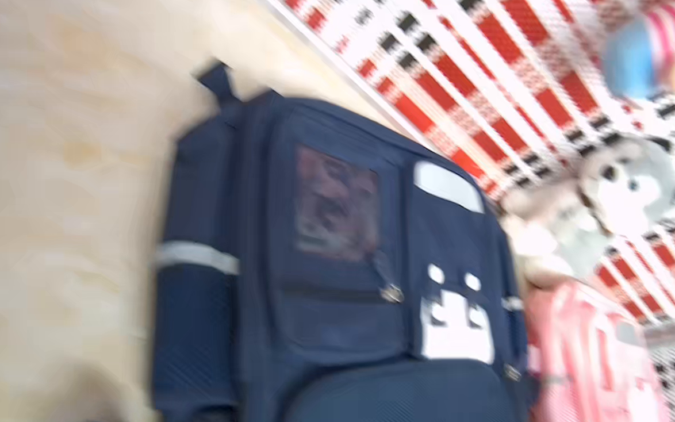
the surface at [597, 218] camera range: 45.3 cm
depth order the surface at [359, 254] vs the surface at [545, 94] - farther: the surface at [545, 94]
more distant: the surface at [654, 5] or the surface at [56, 37]: the surface at [654, 5]
real distance the surface at [352, 306] to the surface at [56, 37]: 25.9 cm
the surface at [364, 187] camera range: 33.2 cm
the surface at [352, 306] z-depth: 28.0 cm
the surface at [654, 5] distance from the surface at [545, 94]: 13.3 cm
